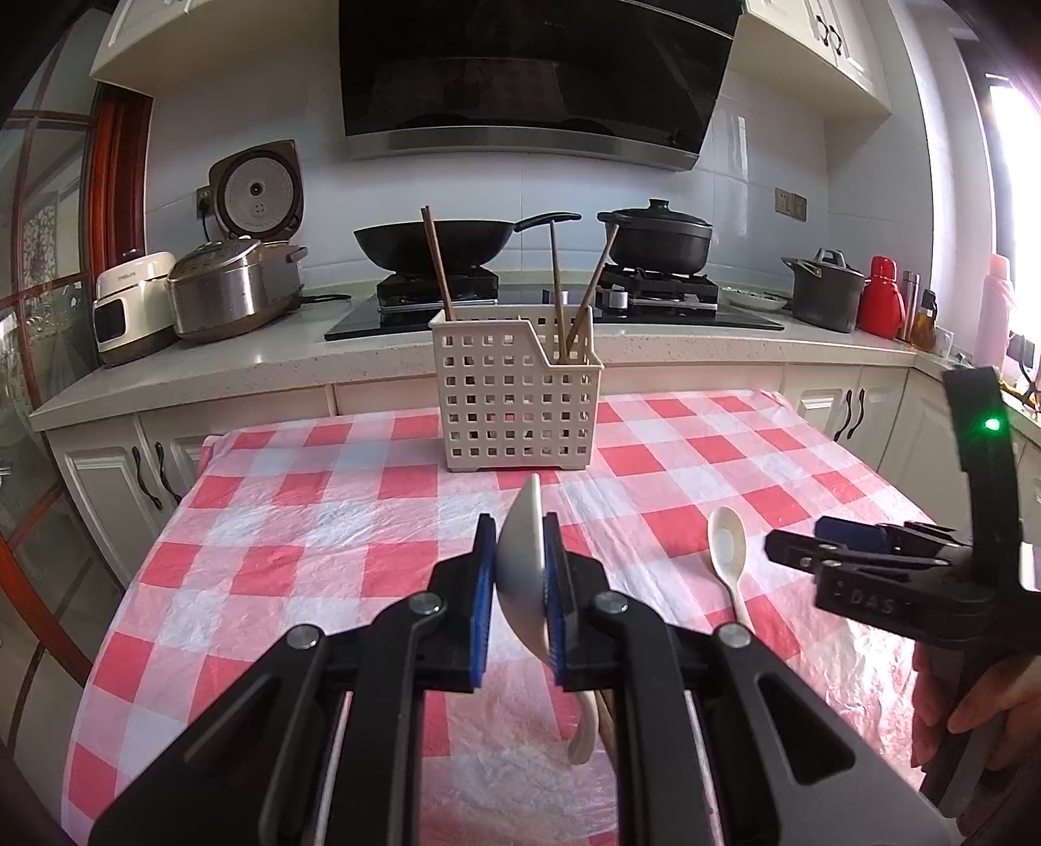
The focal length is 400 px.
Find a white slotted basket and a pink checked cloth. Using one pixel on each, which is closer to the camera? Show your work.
White slotted basket: at (511, 409), depth ≈ 36.1 cm
Pink checked cloth: at (309, 521), depth ≈ 31.6 cm
Compare the depths: 31.6 < 36.1
Closer to the camera: pink checked cloth
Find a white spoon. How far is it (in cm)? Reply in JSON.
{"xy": [724, 521], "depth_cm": 28.7}
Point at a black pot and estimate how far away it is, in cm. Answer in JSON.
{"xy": [659, 239], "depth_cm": 67.5}
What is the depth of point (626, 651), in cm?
6.2
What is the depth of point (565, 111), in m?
0.726
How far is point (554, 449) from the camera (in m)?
0.381
